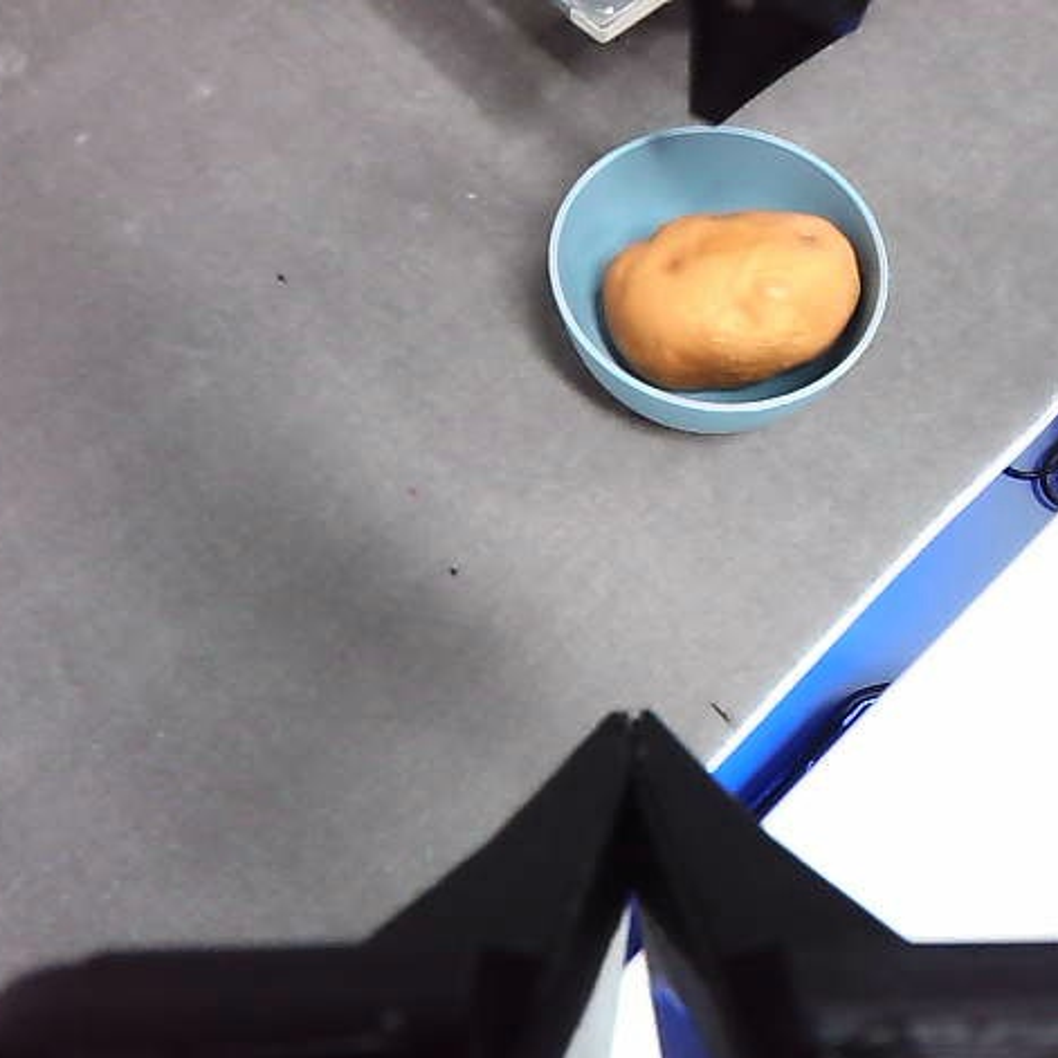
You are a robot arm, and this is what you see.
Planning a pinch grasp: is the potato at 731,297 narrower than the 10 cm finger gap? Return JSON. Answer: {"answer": true}
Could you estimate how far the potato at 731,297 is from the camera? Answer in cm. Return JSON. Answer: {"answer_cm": 35.1}
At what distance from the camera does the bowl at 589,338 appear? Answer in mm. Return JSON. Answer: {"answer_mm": 383}
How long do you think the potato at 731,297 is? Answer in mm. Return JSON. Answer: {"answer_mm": 92}
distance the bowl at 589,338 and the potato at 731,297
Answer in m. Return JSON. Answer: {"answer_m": 0.060}
